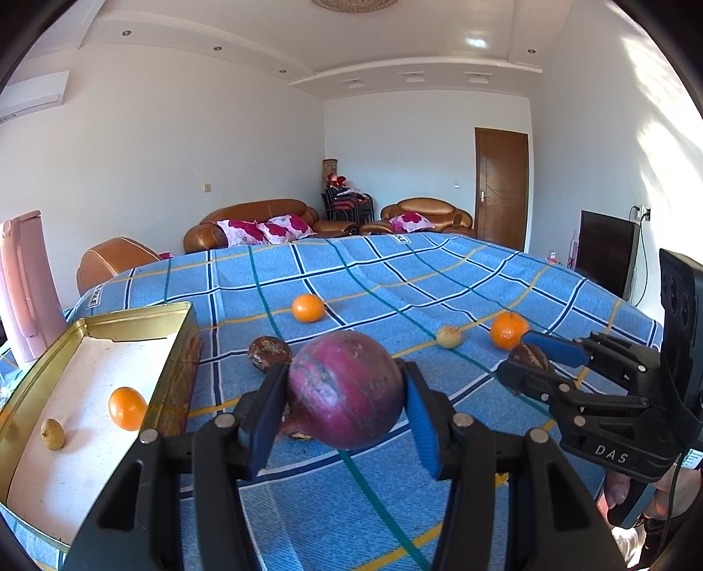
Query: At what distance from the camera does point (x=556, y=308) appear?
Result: 0.31 m
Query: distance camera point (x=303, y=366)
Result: 0.10 m
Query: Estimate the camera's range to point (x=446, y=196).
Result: 3.75 m
